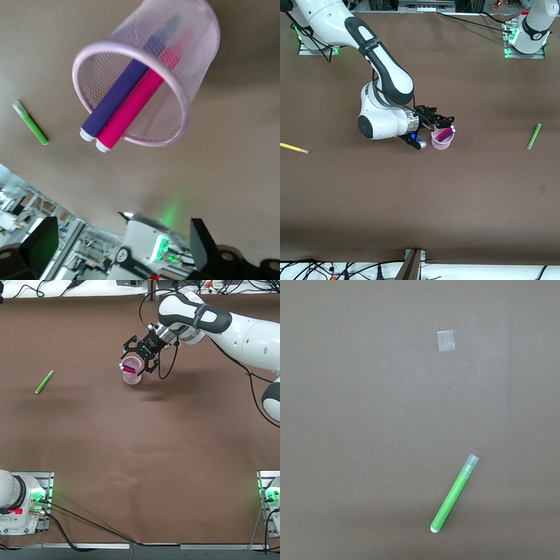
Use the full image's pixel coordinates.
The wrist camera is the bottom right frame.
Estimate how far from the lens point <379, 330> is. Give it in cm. ~58.8 cm
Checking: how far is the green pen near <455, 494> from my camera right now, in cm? ~57.2 cm
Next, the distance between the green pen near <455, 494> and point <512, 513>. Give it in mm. ~92 mm
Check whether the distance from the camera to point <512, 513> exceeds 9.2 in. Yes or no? yes
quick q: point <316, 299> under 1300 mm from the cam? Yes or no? yes
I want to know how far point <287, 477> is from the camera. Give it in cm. ~60.2 cm
